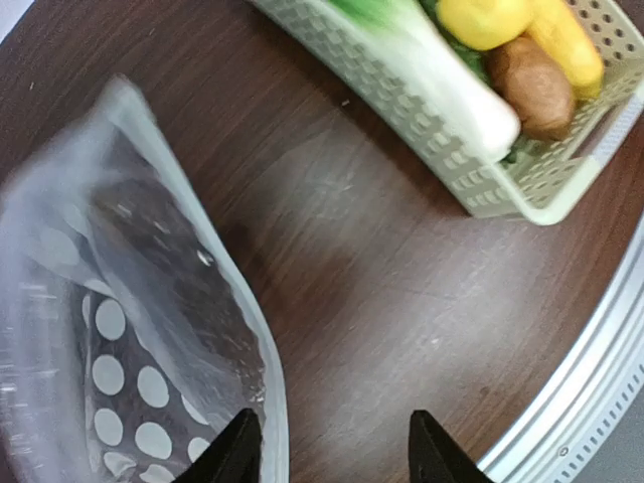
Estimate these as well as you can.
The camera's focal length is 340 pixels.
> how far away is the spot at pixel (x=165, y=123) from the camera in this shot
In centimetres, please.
That's 23.0 centimetres.
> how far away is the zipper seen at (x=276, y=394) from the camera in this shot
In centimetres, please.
That's 23.2 centimetres.
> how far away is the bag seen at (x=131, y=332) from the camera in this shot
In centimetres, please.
That's 22.9 centimetres.
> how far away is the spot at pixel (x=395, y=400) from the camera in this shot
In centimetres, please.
That's 23.3 centimetres.
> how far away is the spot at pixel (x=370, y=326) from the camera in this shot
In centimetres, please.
That's 23.3 centimetres.
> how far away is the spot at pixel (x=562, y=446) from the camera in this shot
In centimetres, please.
That's 23.3 centimetres.
